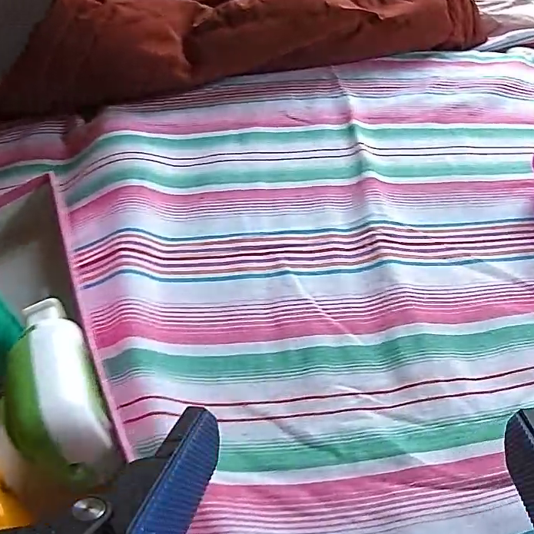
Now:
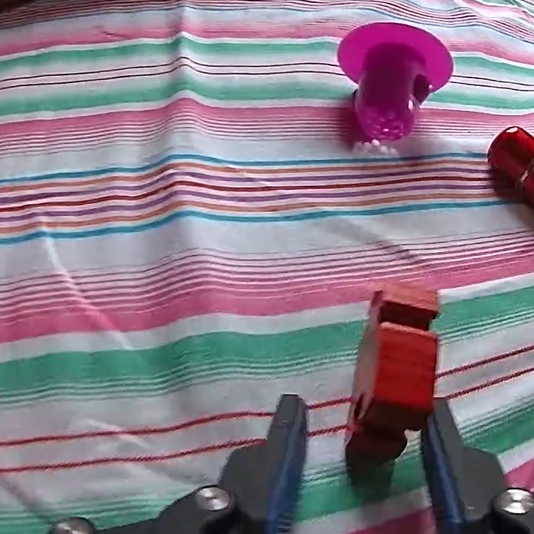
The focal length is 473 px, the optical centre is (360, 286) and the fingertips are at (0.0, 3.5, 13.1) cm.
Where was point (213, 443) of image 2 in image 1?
[420, 398]
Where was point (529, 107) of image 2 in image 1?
out of view
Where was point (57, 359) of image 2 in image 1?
[314, 351]
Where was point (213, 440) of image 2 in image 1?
[419, 396]
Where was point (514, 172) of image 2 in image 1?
out of view
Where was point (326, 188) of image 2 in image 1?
[475, 243]
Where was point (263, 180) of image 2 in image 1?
[435, 237]
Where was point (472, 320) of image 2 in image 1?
out of view
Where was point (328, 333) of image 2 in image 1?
[485, 335]
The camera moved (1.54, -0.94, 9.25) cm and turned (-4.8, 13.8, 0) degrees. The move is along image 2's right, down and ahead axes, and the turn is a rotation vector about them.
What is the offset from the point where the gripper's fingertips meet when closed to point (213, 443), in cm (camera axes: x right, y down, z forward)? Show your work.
Same point in image 1: (420, 398)
Lens distortion: too large to triangulate
Depth ~ 11.8 cm
Right of the camera ~ -3.9 cm
Down from the camera ~ 4.2 cm
Offset = (right, down, depth) - fingertips = (-3.9, 4.2, 11.8) - (0.0, 3.5, 13.1) = (-3.9, 0.7, -1.3) cm
Between the fingers? maybe
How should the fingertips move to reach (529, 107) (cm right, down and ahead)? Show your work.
Same point in image 1: out of view, so can't triangulate
Depth ~ 27.9 cm
Right of the camera ~ 11.0 cm
Down from the camera ~ -11.7 cm
Offset = (right, down, depth) - fingertips = (11.0, -11.7, 27.9) - (0.0, 3.5, 13.1) = (11.0, -15.2, 14.8) cm
Between the fingers? no
